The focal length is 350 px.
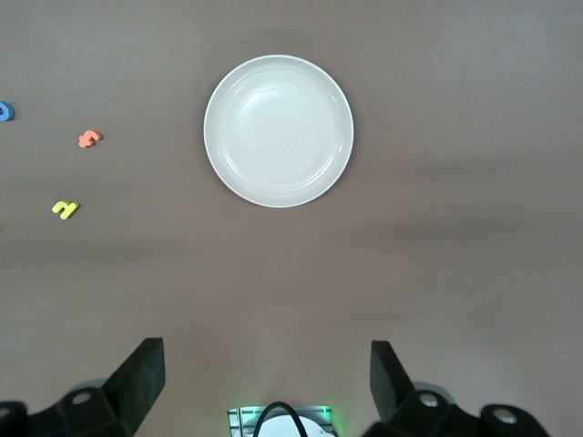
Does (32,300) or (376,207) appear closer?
(376,207)

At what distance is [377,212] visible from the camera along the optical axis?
1.714ft

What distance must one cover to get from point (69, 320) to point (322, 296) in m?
0.430

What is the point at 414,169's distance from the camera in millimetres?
500

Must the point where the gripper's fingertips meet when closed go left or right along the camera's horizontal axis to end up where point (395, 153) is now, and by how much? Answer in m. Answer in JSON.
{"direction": "right", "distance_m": 0.154}

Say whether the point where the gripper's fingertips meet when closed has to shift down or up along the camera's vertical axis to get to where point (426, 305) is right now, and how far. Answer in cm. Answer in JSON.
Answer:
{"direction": "down", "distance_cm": 8.0}

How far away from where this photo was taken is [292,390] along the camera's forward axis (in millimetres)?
635

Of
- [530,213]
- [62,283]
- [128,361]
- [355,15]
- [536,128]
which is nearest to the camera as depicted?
[128,361]

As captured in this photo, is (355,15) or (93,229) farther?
(93,229)

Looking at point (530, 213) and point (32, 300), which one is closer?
point (530, 213)

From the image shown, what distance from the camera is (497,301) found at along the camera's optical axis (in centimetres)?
56.9

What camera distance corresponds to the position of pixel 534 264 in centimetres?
54.6

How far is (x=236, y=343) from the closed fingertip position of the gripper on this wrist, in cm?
47.3

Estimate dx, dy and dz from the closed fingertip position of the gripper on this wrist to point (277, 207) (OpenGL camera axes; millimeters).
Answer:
(-12, 78, -338)

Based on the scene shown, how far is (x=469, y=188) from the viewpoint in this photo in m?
0.509

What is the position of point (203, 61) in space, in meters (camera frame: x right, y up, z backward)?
(-0.117, 0.206, -0.455)

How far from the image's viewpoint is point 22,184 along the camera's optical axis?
513 millimetres

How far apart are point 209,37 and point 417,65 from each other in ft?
0.884

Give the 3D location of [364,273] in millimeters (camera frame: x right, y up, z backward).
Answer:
(112, -85, -555)

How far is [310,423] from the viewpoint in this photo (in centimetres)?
65.7

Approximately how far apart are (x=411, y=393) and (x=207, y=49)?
0.461 metres

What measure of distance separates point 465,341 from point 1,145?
78.0cm

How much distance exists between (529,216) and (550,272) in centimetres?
10.8

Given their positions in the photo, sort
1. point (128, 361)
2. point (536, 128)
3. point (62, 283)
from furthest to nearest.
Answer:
point (62, 283)
point (536, 128)
point (128, 361)

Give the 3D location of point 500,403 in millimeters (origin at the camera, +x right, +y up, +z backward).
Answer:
(375, -334, -633)

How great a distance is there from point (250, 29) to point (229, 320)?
438mm

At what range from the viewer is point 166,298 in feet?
1.890
